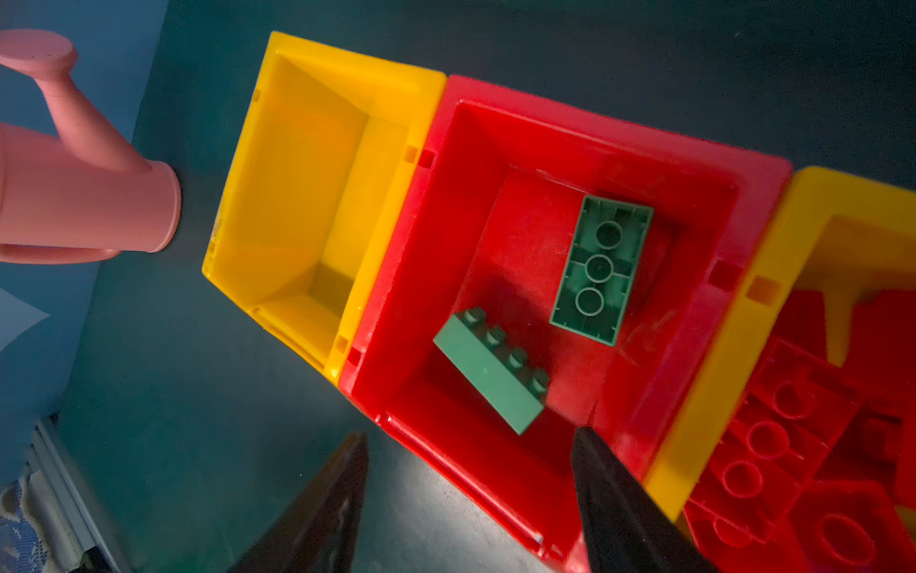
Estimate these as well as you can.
If you had to move the yellow bin at 718,397 by hand to line it up with the gripper, which sideways direction in the image would you move it? -> left
What displacement of the yellow bin at 718,397, in camera-frame left/right, up/down and forward/back, would make it coincide with the red bin at 431,249? -> left 9.6 centimetres, then up 4.9 centimetres, then forward 6.2 centimetres
Looking at this image, is the red bricks at 783,436 to the left of the gripper? -> no
To get the red bricks at 783,436 over to the red bin at 431,249, would it have to move closer to the camera or farther from the camera? -> farther
Assuming the red bin at 431,249 stays put, should the red bricks at 783,436 be carried down or up in the picture to reach it? -> up
